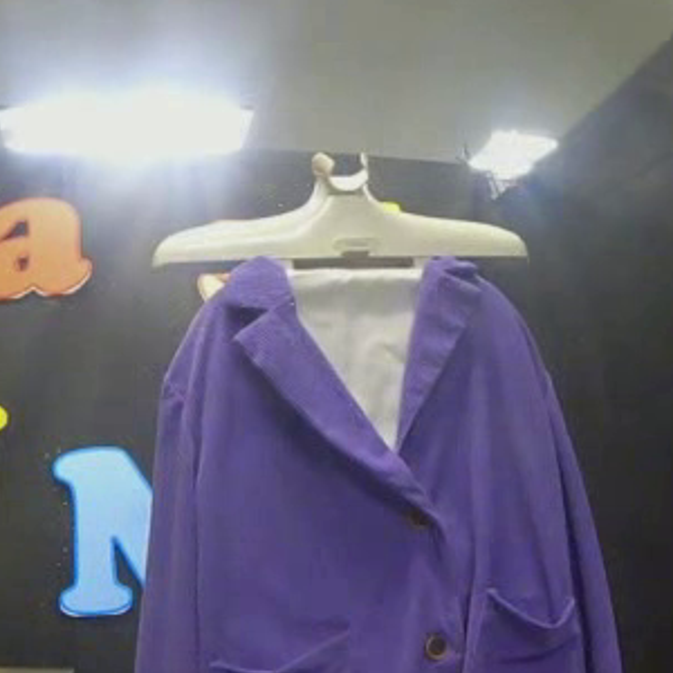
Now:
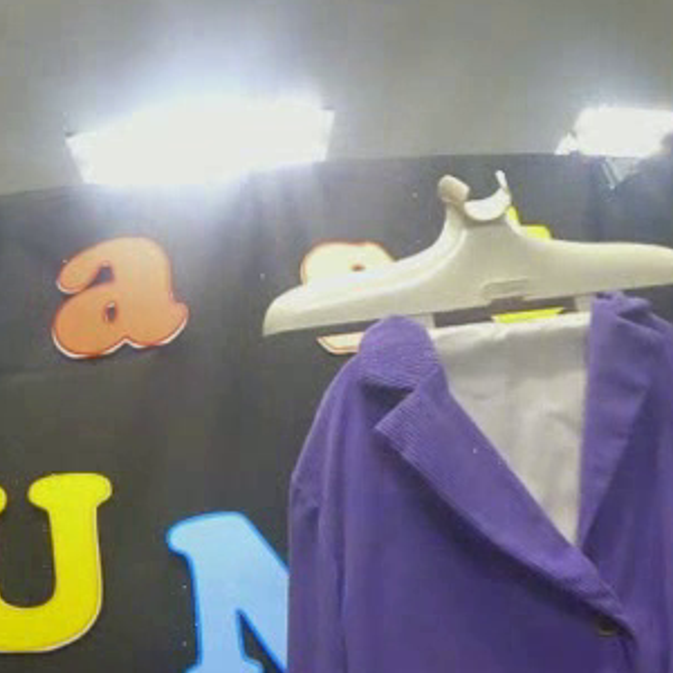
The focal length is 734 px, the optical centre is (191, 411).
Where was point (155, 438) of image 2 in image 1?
[52, 376]
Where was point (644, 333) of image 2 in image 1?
[466, 287]
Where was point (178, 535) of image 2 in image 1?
[64, 464]
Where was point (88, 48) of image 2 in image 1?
[33, 25]
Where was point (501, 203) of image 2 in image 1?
[361, 179]
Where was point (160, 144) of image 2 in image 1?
[86, 122]
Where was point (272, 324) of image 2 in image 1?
[160, 258]
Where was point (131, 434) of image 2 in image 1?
[30, 371]
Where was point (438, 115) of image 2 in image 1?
[342, 119]
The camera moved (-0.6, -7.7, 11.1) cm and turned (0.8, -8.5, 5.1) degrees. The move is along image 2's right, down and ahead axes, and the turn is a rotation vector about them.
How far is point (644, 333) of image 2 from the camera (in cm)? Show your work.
Same point in image 1: (466, 287)
Lens distortion: too large to triangulate
Estimated depth ≈ 46.3 cm
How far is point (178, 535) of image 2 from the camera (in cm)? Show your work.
Same point in image 1: (64, 464)
Lens distortion: too large to triangulate
Estimated depth ≈ 99.5 cm
